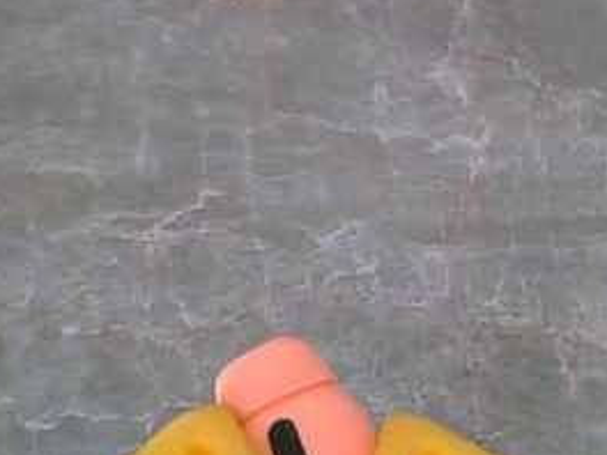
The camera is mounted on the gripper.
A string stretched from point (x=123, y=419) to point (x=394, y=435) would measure 21.3cm.
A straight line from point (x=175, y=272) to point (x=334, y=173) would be 5.9cm long.
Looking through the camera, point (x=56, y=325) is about 29.5cm away.
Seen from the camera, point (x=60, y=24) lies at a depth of 30.2cm.
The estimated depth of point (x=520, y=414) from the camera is 26.1cm.
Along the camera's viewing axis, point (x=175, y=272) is 28.7cm out.
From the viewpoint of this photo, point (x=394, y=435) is 8.8cm away.
